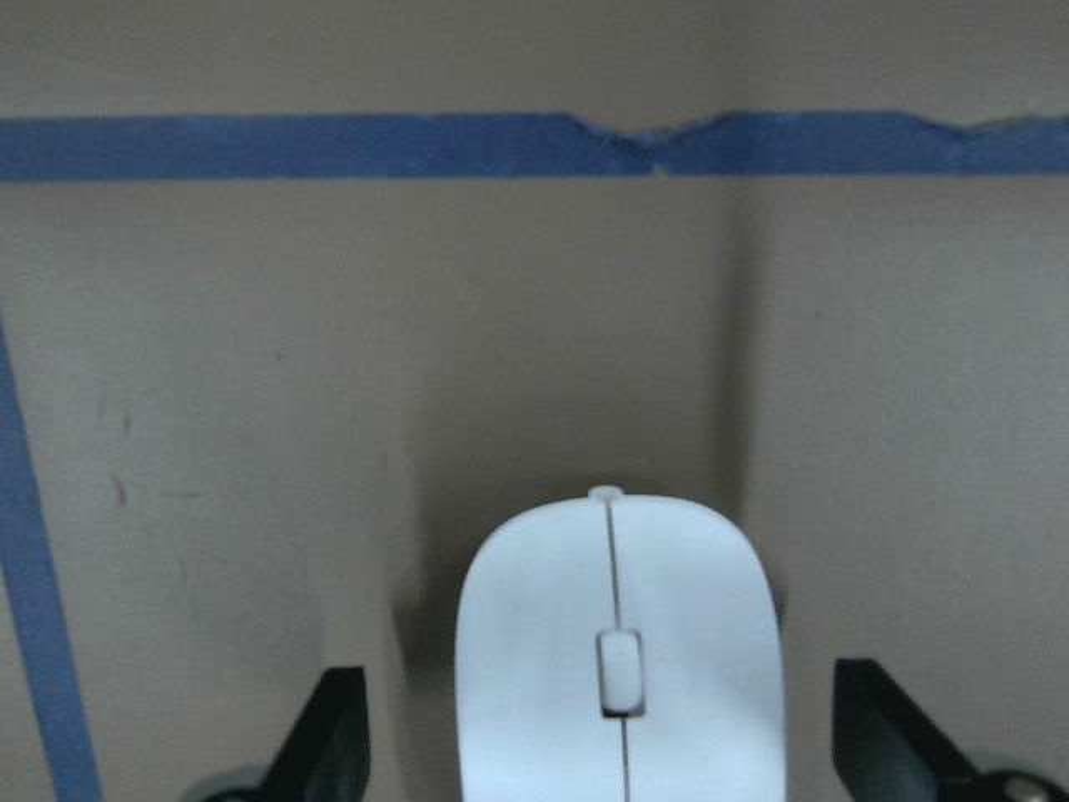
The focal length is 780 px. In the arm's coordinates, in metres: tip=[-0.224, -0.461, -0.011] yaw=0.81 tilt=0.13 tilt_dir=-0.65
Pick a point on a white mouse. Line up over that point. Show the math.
White mouse: pixel (618, 654)
Going straight down, the gripper lands at: (595, 680)
Gap right in the picture: about 0.002 m
Gap up in the picture: about 0.021 m
Picture right, in the arm's axes = (cos(yaw), sin(yaw)) = (cos(0.81), sin(0.81)) = (0.689, 0.724)
Picture up, in the arm's axes = (-sin(yaw), cos(yaw)) = (-0.724, 0.689)
Move = gap right * picture right + gap up * picture up = 0.002 * (0.689, 0.724) + 0.021 * (-0.724, 0.689) = (-0.014, 0.016) m
Goal = tip + move = (-0.224, -0.461) + (-0.014, 0.016) = (-0.238, -0.445) m
Distance to move = sqrt((-0.014)^2 + 0.016^2) = 0.021 m
Already lined up (within 0.02 m)? 0.021 >= 0.02, so no
